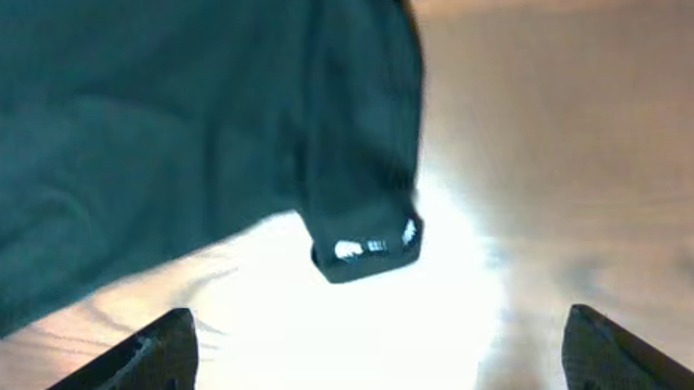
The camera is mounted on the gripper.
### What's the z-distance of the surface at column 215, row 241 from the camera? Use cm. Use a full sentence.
The depth of the surface at column 215, row 241 is 41.4 cm.

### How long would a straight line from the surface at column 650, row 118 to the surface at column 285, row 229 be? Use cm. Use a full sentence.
Between the surface at column 650, row 118 and the surface at column 285, row 229, the distance is 28.3 cm.

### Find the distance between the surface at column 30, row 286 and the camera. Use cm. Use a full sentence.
From where the picture was taken, the surface at column 30, row 286 is about 46.9 cm away.

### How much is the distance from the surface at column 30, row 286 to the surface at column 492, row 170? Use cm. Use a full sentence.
A straight line from the surface at column 30, row 286 to the surface at column 492, row 170 would be 43.0 cm long.

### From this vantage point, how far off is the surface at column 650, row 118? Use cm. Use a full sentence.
From the lens, the surface at column 650, row 118 is about 31.7 cm away.

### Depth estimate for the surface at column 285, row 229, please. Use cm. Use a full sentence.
The surface at column 285, row 229 lies at roughly 39.9 cm from the camera.

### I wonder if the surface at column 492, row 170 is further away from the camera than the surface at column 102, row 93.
no

